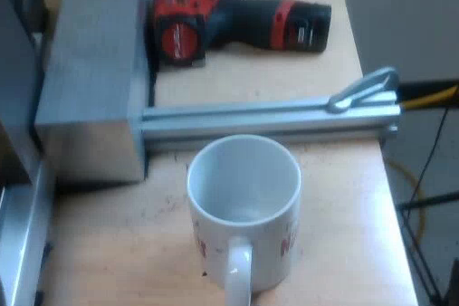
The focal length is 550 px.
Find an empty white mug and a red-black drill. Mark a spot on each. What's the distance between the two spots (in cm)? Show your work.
Empty white mug: pixel (244, 206), depth: about 45.3 cm
Red-black drill: pixel (235, 21), depth: about 59.9 cm
Gap in the image plane: about 19.8 cm
Depth gap = 59.9 - 45.3 = 14.6 cm
Straight-line distance = sqrt(gap in the image plane^2 + depth gap^2) = sqrt(19.8^2 + 14.6^2) = 24.6 cm
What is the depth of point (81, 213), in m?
0.496
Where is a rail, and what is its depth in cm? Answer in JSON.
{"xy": [272, 116], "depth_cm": 51.3}
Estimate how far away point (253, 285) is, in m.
0.424
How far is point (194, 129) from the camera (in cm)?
51.1
